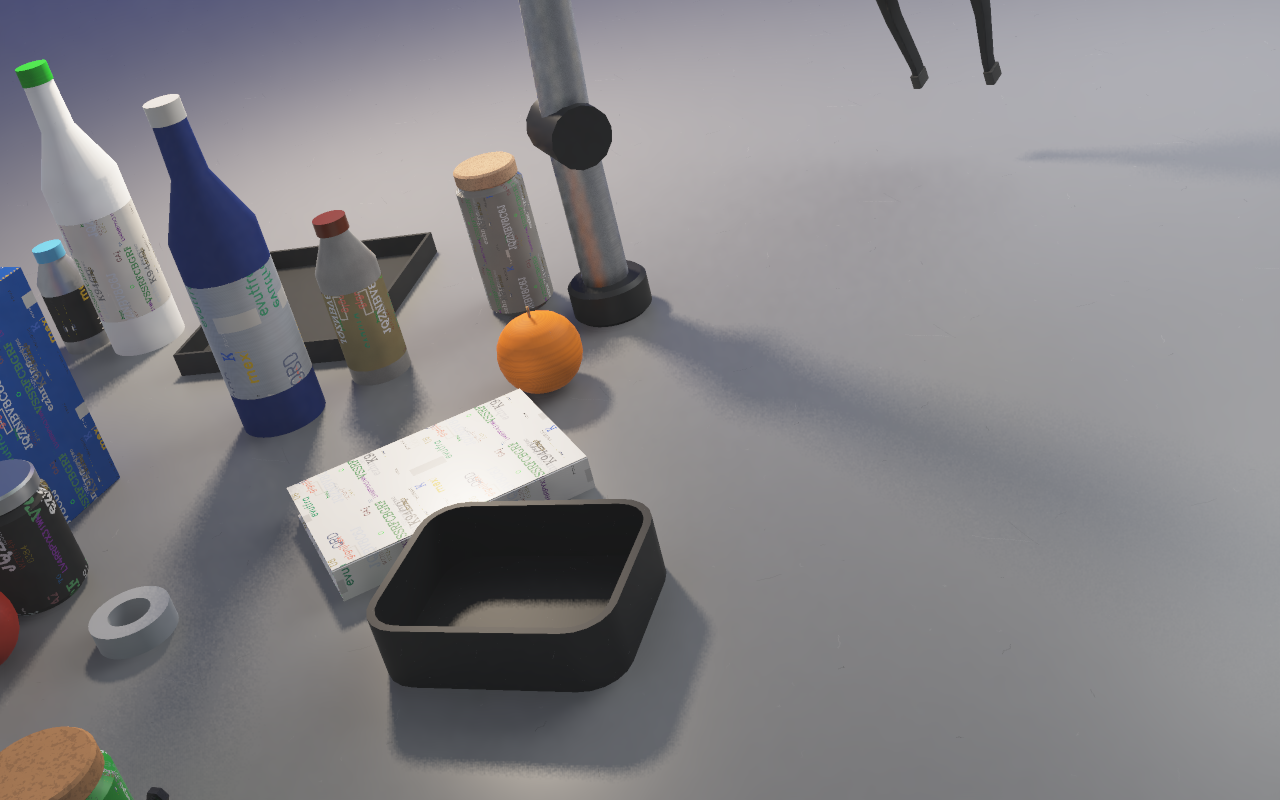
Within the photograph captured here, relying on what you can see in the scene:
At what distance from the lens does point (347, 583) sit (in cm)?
104.7

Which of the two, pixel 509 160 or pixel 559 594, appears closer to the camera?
pixel 559 594

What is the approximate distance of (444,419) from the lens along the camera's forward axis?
4.104ft

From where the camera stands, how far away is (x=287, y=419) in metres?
1.285

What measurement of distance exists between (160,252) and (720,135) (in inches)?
27.07

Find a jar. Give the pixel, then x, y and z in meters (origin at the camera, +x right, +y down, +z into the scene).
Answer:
[503,233], at (-0.126, -0.154, 1.346)

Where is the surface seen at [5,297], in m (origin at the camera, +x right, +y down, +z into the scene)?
(-0.509, -0.082, 1.171)

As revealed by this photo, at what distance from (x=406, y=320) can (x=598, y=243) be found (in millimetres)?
244

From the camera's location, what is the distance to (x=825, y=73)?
1.795 metres

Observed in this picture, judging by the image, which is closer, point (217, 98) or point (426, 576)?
point (426, 576)

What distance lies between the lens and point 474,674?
0.928 meters

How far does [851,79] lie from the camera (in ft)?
5.764

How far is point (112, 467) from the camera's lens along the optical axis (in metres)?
1.278

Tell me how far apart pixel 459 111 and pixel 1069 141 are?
2.828 feet

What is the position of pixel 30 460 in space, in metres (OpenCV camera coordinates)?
(-0.500, 0.050, 1.198)

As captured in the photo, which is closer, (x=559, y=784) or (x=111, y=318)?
(x=559, y=784)

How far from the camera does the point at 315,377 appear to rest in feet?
4.295

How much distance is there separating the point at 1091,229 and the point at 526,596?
24.73 inches
